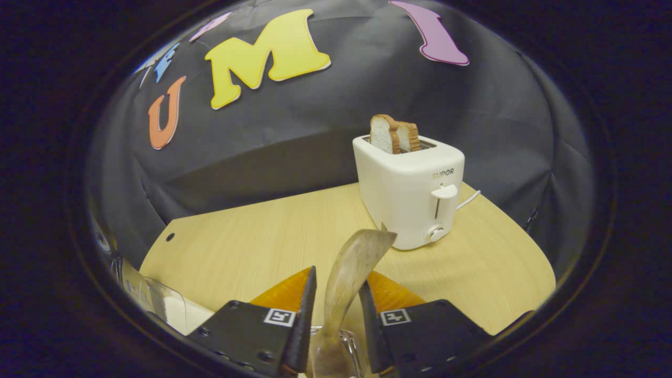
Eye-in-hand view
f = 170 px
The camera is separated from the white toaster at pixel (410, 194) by 19.3 cm.
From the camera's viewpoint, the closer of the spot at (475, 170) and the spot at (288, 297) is the spot at (288, 297).
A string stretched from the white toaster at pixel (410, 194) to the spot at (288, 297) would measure 17.5 cm.
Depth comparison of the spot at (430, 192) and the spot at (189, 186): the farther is the spot at (189, 186).
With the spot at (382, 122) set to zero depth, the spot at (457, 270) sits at -10.4 cm.
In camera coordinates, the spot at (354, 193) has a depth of 42.2 cm.
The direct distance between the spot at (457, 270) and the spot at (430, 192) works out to 13.8 cm.
